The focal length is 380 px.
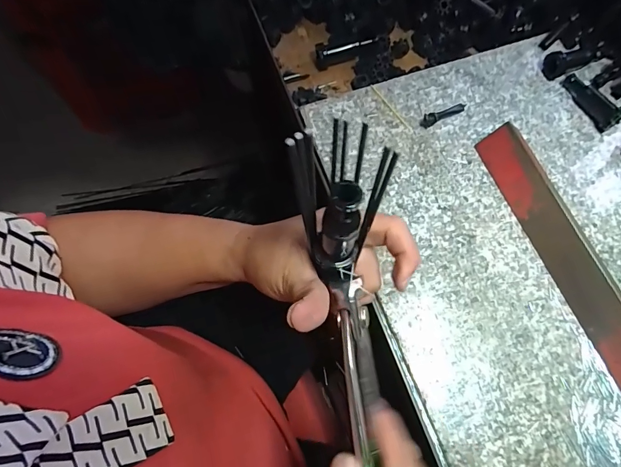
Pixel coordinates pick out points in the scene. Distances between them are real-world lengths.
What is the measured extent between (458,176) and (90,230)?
0.317 m

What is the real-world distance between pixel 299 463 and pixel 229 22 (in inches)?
18.93

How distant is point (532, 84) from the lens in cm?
39.2

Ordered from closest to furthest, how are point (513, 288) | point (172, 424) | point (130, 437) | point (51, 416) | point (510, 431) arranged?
1. point (51, 416)
2. point (130, 437)
3. point (172, 424)
4. point (510, 431)
5. point (513, 288)

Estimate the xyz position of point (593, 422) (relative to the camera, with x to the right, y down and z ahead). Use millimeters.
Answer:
(227, 151, 276)

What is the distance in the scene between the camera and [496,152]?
1.140ft

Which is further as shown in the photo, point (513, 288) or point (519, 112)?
point (519, 112)

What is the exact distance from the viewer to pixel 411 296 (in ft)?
1.036

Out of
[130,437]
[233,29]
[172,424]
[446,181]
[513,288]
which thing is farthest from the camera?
[233,29]

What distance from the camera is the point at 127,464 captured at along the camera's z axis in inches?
7.89

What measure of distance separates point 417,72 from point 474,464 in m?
0.365

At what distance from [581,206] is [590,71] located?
0.547ft

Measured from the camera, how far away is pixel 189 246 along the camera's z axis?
0.934 feet

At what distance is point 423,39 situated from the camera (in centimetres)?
43.1

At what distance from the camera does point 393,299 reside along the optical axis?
0.315 m

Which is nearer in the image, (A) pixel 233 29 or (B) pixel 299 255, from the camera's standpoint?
(B) pixel 299 255

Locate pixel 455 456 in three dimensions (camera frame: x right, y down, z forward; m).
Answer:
(0.112, 0.171, 0.272)

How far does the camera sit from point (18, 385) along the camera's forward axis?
190mm

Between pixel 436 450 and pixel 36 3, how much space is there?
1.111 metres

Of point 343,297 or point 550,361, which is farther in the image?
point 550,361

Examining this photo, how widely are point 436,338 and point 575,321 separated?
124 mm

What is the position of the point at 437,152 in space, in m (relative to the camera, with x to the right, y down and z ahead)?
(0.124, -0.077, 0.364)

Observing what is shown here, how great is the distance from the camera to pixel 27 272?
0.269 m
